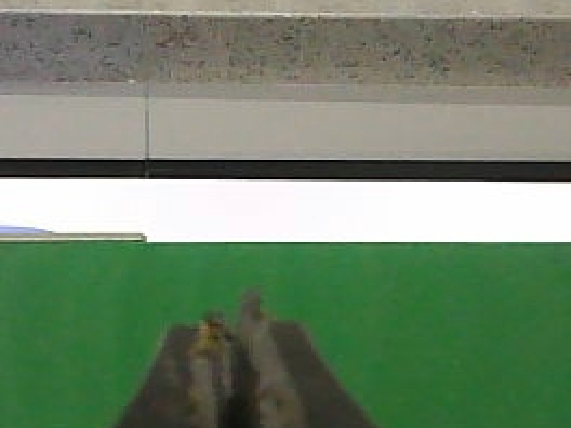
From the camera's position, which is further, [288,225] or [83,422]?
[288,225]

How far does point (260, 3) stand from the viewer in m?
0.551

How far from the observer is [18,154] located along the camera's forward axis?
57.5cm

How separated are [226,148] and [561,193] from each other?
0.586 feet

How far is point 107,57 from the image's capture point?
1.781 feet

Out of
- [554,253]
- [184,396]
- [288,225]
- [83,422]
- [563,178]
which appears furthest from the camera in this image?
[563,178]

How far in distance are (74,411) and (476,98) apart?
0.331 m

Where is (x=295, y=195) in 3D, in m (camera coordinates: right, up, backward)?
(0.005, 0.010, -0.562)

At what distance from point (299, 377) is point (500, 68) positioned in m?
0.473

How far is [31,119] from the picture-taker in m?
0.564

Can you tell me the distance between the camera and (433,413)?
309 millimetres

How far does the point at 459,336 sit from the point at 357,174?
256 millimetres

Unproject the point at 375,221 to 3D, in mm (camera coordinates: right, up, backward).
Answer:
(45, -4, -540)

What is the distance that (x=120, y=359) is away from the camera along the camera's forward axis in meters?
0.324

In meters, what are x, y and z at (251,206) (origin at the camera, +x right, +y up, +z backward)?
(-0.017, 0.004, -0.551)

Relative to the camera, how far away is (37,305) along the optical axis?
0.347m

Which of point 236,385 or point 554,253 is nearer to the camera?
point 236,385

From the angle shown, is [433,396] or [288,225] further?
[288,225]

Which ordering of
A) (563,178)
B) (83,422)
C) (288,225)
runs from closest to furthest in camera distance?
(83,422) < (288,225) < (563,178)

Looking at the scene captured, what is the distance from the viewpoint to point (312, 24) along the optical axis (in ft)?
1.764

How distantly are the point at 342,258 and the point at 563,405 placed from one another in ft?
0.318

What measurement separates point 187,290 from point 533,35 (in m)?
0.274

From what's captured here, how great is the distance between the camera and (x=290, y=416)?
96 mm
